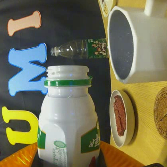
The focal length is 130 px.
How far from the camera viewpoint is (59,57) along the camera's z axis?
76.5 cm

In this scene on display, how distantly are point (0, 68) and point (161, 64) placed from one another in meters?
0.961

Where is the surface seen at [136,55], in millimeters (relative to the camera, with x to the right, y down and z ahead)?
(31, -19, 71)

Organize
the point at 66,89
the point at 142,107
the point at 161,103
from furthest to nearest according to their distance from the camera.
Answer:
the point at 142,107 > the point at 161,103 > the point at 66,89

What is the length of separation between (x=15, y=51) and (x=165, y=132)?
0.922 metres

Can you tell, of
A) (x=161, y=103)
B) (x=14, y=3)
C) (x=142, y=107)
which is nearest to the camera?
(x=161, y=103)

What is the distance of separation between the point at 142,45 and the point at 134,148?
1.066 feet

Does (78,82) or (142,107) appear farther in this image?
(142,107)

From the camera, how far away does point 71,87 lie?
97 mm

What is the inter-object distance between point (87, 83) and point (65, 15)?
32.94 inches

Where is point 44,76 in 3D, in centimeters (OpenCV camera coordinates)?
(-23.3, -4.9, 76.9)

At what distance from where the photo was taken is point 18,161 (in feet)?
0.262

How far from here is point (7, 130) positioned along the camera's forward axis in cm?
77.5

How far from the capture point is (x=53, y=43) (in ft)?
2.508

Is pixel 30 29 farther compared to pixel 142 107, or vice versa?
pixel 30 29

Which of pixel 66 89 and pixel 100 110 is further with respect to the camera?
pixel 100 110

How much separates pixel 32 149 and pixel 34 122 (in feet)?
2.431

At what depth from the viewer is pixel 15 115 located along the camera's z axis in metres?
0.775

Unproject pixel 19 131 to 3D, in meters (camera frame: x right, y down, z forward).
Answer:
(-0.435, 0.378, 0.768)

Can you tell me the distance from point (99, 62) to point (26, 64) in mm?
455

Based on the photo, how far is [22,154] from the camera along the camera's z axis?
0.093m

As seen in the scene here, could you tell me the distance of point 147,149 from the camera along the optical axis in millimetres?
213

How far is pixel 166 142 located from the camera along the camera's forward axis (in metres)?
0.148
